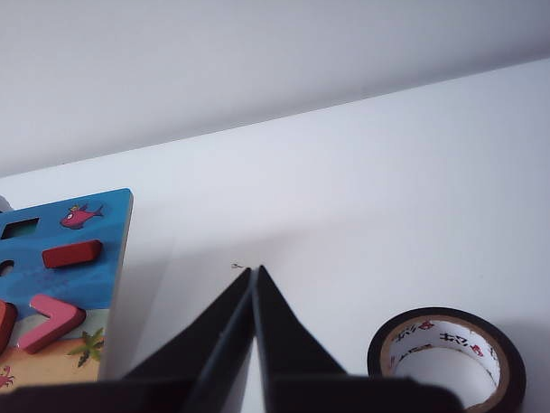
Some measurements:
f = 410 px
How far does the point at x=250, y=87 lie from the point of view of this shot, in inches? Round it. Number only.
22

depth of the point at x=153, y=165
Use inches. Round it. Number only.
20

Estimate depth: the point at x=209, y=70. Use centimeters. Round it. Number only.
54

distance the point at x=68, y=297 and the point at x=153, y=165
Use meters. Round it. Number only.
0.28

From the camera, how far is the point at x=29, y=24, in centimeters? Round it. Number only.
50

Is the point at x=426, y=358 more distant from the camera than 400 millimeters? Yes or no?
no

